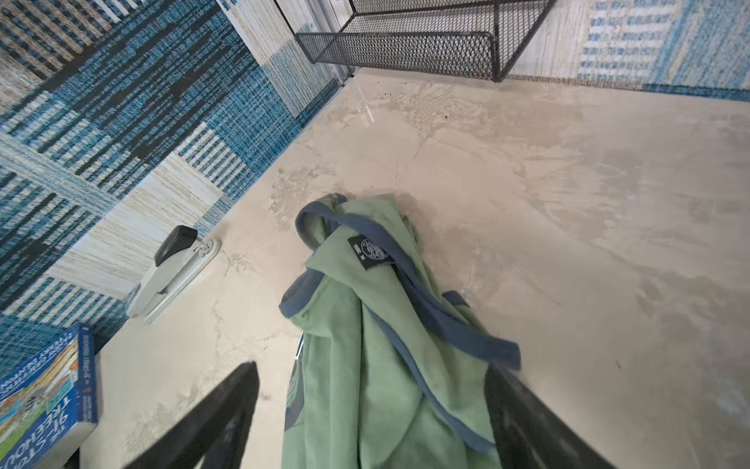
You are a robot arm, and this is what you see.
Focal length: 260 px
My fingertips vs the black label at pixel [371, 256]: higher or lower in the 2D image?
In the 2D image, the fingertips appear lower than the black label at pixel [371, 256].
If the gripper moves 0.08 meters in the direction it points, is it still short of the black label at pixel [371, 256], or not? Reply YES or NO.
YES.
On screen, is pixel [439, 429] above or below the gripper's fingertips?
In the image, pixel [439, 429] is below the gripper's fingertips.
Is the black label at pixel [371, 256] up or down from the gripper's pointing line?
To aim directly at the black label at pixel [371, 256], the end effector must shift, in its own frame, down.
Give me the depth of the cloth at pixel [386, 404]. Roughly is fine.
The cloth at pixel [386, 404] sits about 0.19 meters away.
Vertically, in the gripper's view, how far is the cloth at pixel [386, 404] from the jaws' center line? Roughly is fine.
Shift 0.10 meters down to line up.
